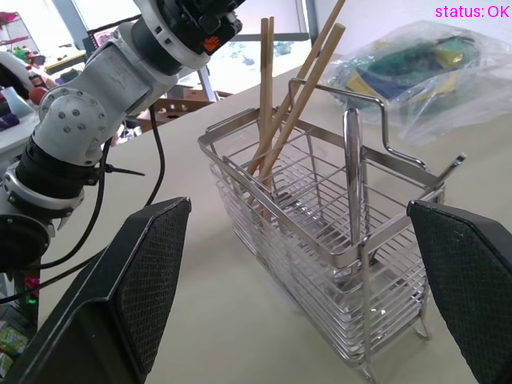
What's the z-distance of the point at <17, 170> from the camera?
25.6 cm
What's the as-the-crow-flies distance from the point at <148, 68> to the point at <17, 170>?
13.8 cm
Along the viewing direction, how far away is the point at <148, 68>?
24.1 cm
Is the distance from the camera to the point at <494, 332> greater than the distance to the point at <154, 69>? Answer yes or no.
no
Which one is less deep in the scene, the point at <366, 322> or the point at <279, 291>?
the point at <366, 322>
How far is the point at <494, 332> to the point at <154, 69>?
25.2 cm
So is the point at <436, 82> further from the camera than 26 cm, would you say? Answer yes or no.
yes
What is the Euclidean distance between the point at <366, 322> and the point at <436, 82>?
43.7 cm
